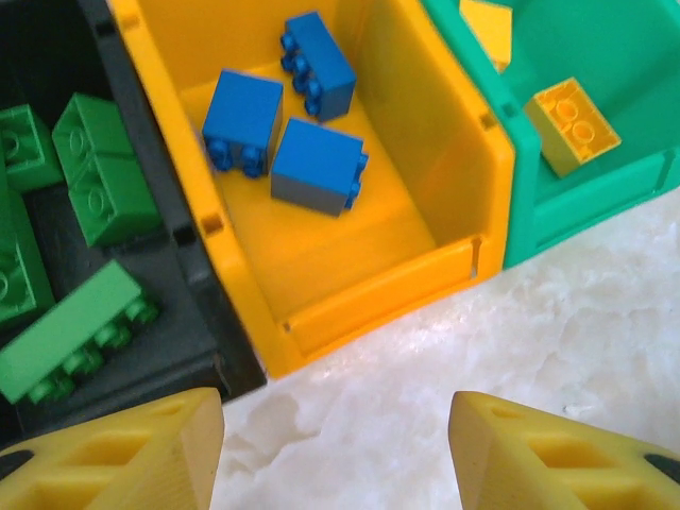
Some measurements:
Question: If you crop this photo a little at a time from the top edge, which of the green lego at <57, 350> or the blue brick at <320, 164> gets cut off first?
[A] the blue brick
[B] the green lego
Answer: A

Question: Pulling a string tight with the blue lego at <320, 68> as the anchor and the yellow brick at <490, 20> as the far end, which way does it stretch in the image, left or right?
[A] right
[B] left
Answer: A

Question: If things can only be pushed rightward in the camera's view, which of the yellow brick at <490, 20> or the blue brick at <320, 164> should be pushed to widen the gap between them?
[A] the blue brick
[B] the yellow brick
Answer: B

Question: Would pulling the green lego at <57, 350> to the right bring it closer to the centre of the photo?
[A] yes
[B] no
Answer: A

Question: Which way would a fan aimed from the green lego at <57, 350> at the blue lego at <320, 68> push the air, left or right as seen by the camera?
[A] left
[B] right
Answer: B

